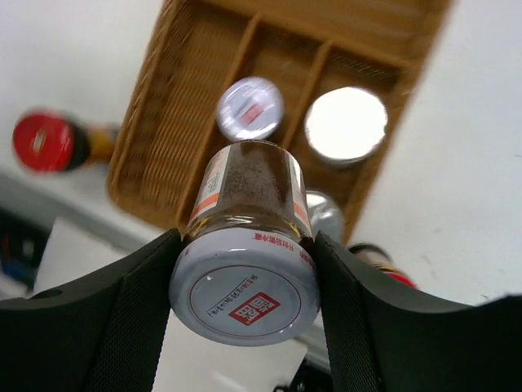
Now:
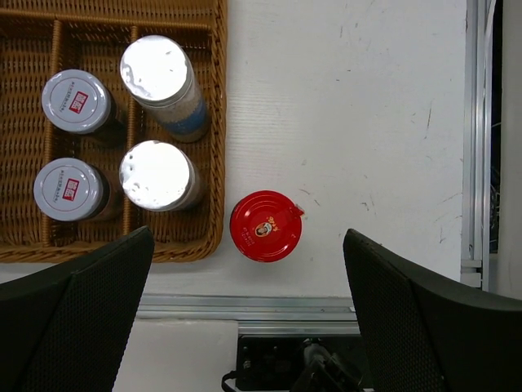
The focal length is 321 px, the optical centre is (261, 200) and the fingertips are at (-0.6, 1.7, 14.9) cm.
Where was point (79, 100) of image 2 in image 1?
[254, 110]
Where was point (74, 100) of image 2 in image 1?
[250, 110]
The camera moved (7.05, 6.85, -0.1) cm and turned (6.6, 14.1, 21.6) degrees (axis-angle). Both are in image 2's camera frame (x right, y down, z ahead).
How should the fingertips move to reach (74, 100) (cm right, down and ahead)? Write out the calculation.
Match in image 1: (250, 110)
Lens distortion: small
With the camera's turn undone = (250, 110) rotated by (-6.6, -14.1, -21.6) degrees = (145, 170)
Shift in x = 145 - 74 = 71 px
Pixels from centre = 145 - 261 = -116 px
Depth = (focal length · move right - pixels from centre · move ahead) / shift = (321 · 7.05 - (-116) · (-0.1)) / 71 = (2263.05 - 11.6) / 71 = 2251.45 / 71 = 31.7 cm
Right of the camera ≈ -18.7 cm
Down from the camera ≈ -10.1 cm
From the fingertips = (right, down, depth) - fingertips = (-18.7, -10.1, 31.7) - (-0.6, 1.7, 14.9) = (-18.1, -11.8, 16.8) cm
Would the fingertips close on that exact spot? no
